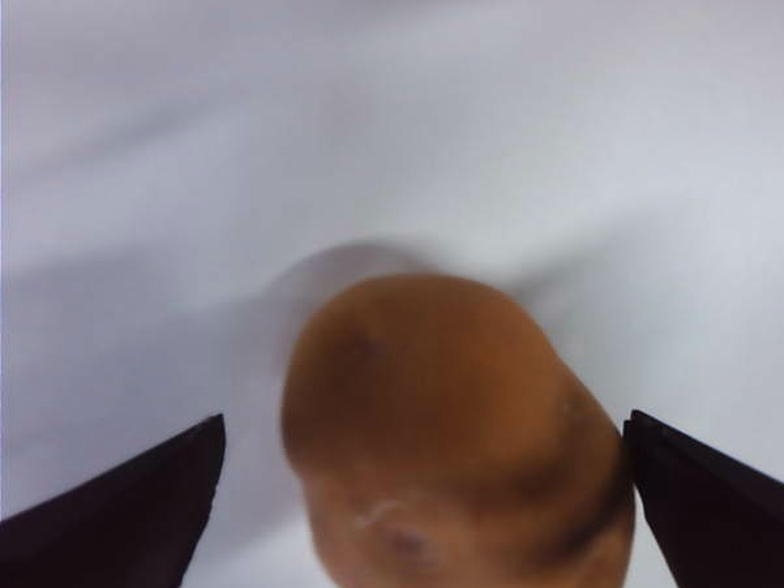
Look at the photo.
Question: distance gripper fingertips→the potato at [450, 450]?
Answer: 32 millimeters

